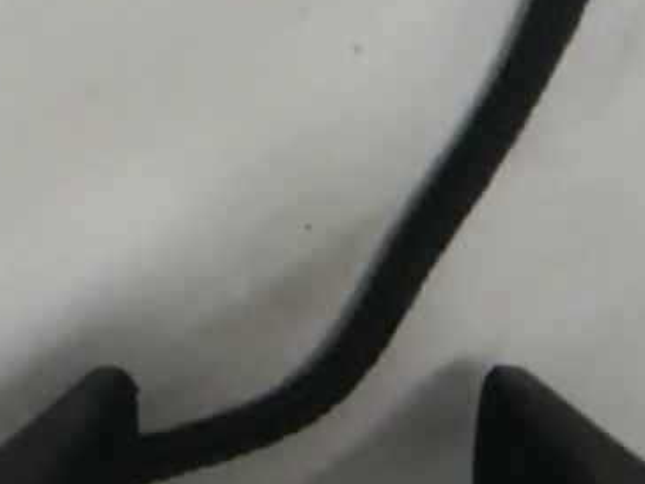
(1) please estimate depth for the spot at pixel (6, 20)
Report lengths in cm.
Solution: 12.2 cm.
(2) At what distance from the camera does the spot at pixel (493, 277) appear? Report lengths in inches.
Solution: 5.1 in.
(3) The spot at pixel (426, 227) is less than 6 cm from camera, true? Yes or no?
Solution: No.
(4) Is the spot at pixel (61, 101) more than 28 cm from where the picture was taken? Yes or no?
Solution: No.
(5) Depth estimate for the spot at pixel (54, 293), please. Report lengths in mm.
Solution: 125 mm.
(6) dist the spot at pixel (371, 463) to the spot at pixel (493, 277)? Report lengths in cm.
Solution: 3.3 cm.
